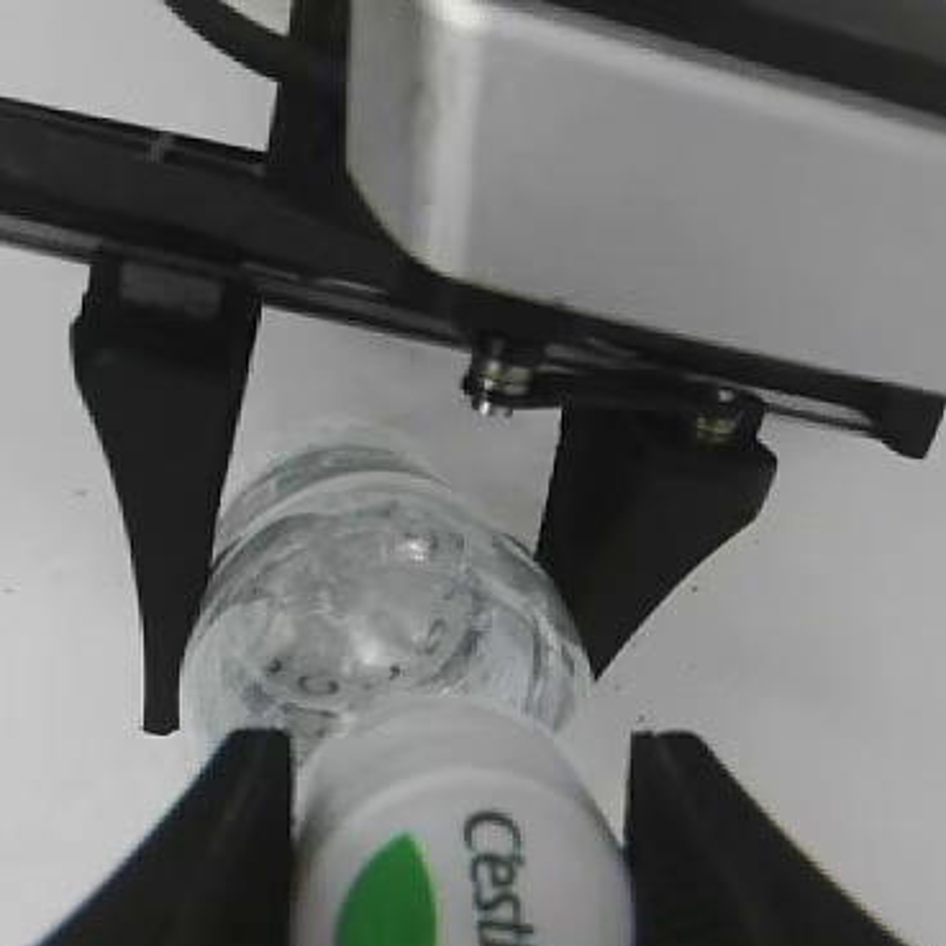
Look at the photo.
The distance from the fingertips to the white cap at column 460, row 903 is 1.7 centimetres.
